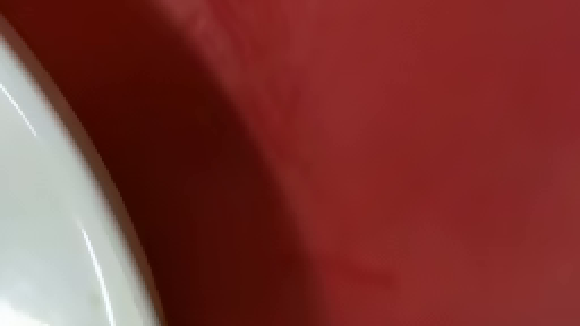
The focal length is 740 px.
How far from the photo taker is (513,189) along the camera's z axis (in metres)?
0.089

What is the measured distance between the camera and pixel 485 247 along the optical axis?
9.2 cm

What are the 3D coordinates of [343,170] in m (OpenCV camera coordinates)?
(0.006, 0.001, 0.091)

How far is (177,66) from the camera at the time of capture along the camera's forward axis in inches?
3.54

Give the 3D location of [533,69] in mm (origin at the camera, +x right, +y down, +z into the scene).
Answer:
(26, -10, 85)

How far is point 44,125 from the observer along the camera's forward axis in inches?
3.48

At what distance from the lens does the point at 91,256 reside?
3.67 inches

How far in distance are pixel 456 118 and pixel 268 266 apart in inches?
1.16

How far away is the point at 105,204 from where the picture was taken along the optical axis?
9.1cm

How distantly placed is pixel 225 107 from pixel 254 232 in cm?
1.7

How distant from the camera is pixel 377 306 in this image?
0.096 meters

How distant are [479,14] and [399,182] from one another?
0.021 meters

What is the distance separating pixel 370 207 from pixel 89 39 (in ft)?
0.133

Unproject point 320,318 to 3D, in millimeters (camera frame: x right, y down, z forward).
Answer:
(4, 20, 97)

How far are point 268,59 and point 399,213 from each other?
2.4cm

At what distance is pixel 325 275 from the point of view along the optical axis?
0.313 feet

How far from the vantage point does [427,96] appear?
0.087 metres

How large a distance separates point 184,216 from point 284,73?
0.023m
